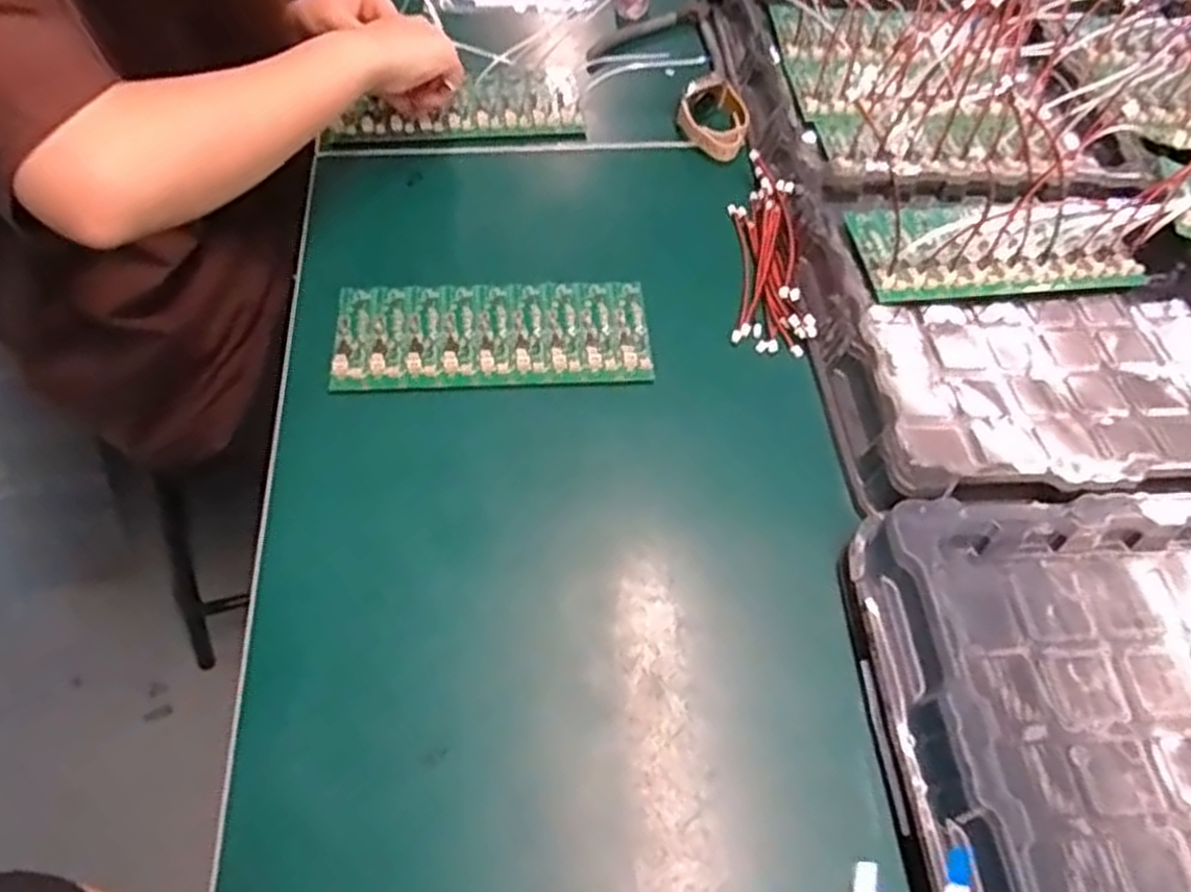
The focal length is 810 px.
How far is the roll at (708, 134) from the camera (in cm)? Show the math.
Opposite edges: (681, 95), (745, 143)
Real span ≈ 6.3 cm
Span in pixels = √((745 − 681)² + (143 − 95)²) = 80 px
Depth = focal length × real span ÷ span in pixels = 810 × 6.3 ÷ 80 = 63.8 cm
